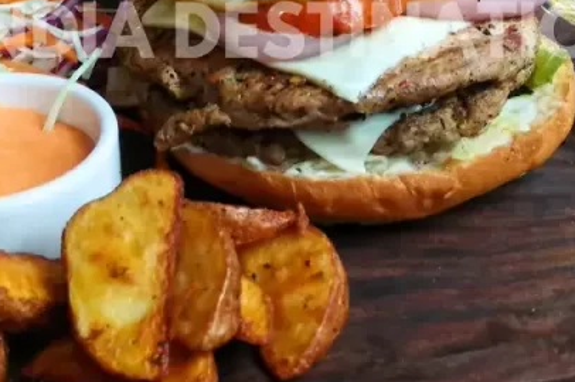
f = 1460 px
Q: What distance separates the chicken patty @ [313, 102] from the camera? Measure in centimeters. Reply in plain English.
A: That's 43.0 cm.
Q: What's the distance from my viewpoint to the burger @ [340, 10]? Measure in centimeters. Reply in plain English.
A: I'd estimate 43.4 cm.
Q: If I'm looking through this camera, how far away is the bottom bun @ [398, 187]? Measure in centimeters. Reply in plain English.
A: It's roughly 43.6 cm from the lens.
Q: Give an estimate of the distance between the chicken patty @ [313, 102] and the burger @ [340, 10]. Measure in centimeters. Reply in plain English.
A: They're about 2.9 cm apart.
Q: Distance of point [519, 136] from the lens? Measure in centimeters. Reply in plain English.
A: About 45.4 cm.
